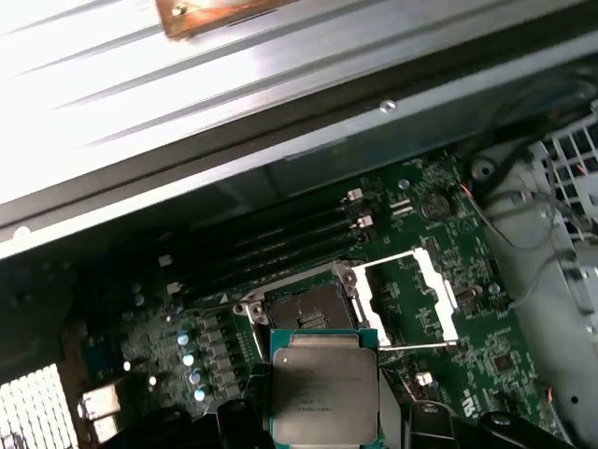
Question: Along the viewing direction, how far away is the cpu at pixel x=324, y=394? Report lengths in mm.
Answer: 145 millimetres.

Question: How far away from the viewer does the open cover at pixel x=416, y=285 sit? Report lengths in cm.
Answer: 27.2 centimetres.

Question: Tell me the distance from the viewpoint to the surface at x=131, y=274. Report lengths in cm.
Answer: 27.8 centimetres.

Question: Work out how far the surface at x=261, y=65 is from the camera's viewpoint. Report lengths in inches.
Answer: 12.1 inches.

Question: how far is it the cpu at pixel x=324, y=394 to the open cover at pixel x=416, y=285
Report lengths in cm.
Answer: 15.0 centimetres.

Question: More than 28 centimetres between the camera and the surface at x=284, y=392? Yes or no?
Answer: No.

